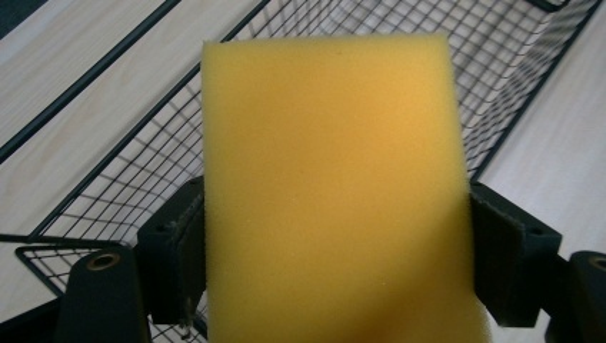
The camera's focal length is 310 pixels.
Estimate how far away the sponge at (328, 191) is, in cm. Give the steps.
Physical size ≈ 6.9 cm
Endpoints: (204, 194), (467, 188)
Apparent size = √((467 - 204)² + (194 - 188)²) = 263 px
Distance from the camera = focal length × physical size / apparent size = 310 × 6.9 / 263 = 8.1 cm
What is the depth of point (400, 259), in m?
0.077
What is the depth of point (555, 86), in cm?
24.1
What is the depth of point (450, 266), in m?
0.078
